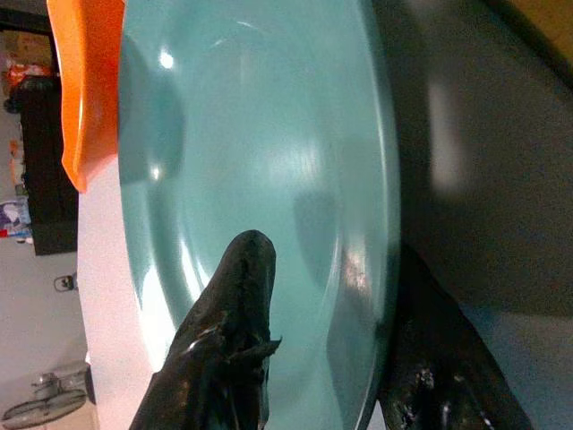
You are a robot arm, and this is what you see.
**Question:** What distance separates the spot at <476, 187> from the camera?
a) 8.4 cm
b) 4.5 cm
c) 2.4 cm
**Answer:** a

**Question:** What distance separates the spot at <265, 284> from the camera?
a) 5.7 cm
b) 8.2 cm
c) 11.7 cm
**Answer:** b

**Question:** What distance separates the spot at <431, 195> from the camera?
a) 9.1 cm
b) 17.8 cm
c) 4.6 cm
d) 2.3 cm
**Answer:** a

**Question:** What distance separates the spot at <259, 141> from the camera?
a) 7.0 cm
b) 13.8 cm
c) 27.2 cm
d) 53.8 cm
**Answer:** b

